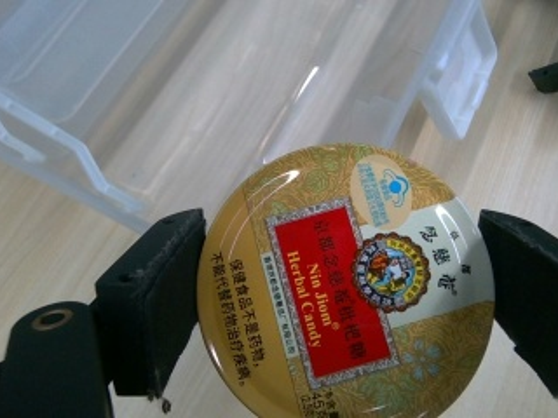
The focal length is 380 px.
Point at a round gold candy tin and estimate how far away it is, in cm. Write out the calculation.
Position in the image: (346, 289)
Endpoints: (199, 281), (492, 281)
Size in the image = 492 - 199 = 293 px
Real size ≈ 6.5 cm
Distance from the camera = focal length × real size / size in the image = 380 × 6.5 / 293 = 8.4 cm
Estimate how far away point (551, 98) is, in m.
0.283
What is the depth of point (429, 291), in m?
0.082
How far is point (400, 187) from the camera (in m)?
0.085
